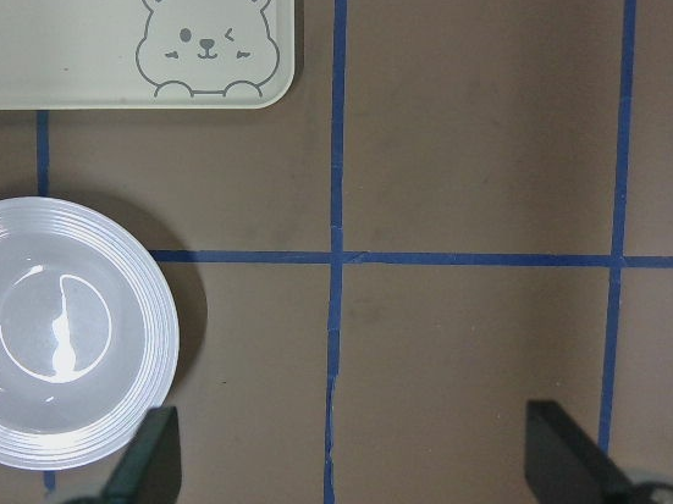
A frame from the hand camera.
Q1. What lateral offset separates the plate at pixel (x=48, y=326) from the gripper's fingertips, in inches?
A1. Looks like 9.1 inches to the left.

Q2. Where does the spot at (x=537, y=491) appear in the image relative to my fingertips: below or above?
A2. In the image, the spot at (x=537, y=491) is below the fingertips.

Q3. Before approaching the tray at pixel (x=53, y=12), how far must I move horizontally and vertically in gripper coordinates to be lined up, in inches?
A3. Move the gripper 8.6 inches to the left and 7.2 inches up.

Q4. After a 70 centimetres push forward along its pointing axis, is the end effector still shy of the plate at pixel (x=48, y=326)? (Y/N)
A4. N

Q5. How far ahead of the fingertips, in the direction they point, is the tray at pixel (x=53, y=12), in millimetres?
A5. Close to 320 millimetres.

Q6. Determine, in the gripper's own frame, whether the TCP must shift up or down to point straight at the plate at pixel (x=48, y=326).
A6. It's down in the gripper's frame.

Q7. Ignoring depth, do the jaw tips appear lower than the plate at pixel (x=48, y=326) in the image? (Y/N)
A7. Y.

